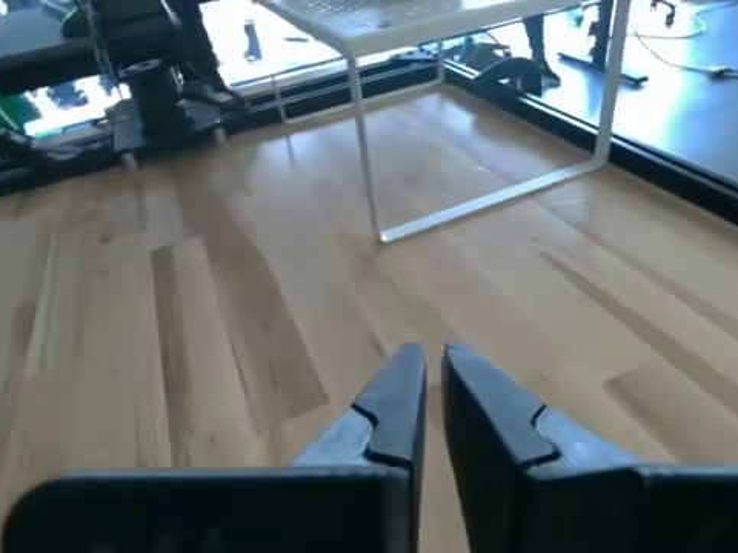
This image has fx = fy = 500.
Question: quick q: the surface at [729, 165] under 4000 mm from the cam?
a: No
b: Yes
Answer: b

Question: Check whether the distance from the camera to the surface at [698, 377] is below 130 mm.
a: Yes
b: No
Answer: b

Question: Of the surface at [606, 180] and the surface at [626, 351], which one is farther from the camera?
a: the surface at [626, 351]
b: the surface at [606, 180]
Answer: b

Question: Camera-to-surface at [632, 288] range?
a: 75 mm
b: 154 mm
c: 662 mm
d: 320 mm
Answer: d

